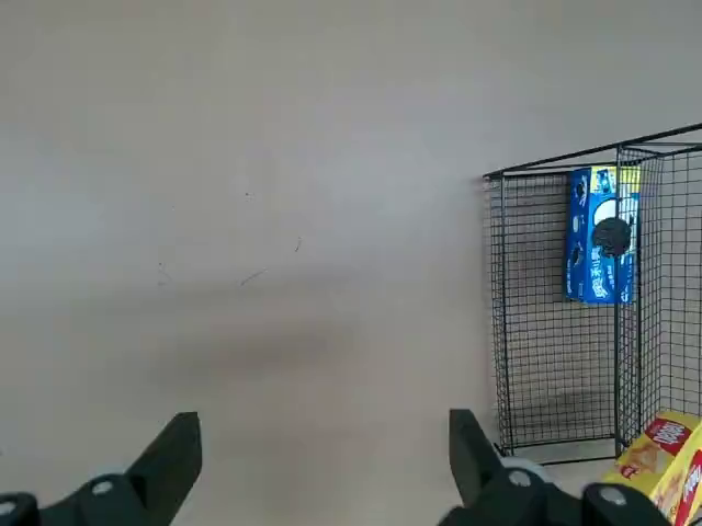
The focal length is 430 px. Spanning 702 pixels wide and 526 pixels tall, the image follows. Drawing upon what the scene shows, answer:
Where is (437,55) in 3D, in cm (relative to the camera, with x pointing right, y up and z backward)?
(11.2, 27.9, -56.1)

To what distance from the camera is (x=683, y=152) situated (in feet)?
1.761

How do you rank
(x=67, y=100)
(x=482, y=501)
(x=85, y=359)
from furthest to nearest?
(x=85, y=359), (x=67, y=100), (x=482, y=501)

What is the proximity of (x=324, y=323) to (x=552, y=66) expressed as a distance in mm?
467

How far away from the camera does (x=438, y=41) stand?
55.9cm

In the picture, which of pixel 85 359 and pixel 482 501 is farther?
pixel 85 359

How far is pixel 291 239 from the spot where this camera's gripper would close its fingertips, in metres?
0.444

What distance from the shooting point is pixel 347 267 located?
0.589 meters

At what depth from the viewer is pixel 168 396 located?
0.605 meters

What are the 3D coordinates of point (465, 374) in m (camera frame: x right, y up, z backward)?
(0.162, -0.157, -0.609)

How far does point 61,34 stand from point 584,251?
2.402 ft

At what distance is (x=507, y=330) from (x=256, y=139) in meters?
0.437

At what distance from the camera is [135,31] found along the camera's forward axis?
0.552 metres

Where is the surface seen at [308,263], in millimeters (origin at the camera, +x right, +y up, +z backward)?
(-60, 2, -588)

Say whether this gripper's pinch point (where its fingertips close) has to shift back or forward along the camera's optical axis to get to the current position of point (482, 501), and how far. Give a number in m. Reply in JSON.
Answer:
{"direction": "back", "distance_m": 0.066}

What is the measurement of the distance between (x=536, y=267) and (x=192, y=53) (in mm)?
549

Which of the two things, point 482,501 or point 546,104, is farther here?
point 546,104

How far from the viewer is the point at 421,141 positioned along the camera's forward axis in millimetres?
573

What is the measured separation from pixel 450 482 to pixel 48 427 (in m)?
0.588

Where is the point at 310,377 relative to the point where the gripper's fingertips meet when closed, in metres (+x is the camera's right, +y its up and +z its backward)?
(-0.051, -0.106, -0.449)

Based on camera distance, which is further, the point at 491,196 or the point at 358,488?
the point at 358,488

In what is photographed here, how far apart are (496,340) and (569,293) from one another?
11.7cm

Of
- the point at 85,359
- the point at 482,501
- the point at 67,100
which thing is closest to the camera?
the point at 482,501

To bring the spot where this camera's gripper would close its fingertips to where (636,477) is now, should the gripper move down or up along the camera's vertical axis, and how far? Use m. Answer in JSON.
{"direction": "down", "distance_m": 0.120}

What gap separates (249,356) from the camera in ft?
1.970

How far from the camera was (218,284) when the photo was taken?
0.589 metres

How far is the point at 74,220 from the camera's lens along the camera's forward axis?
577 mm
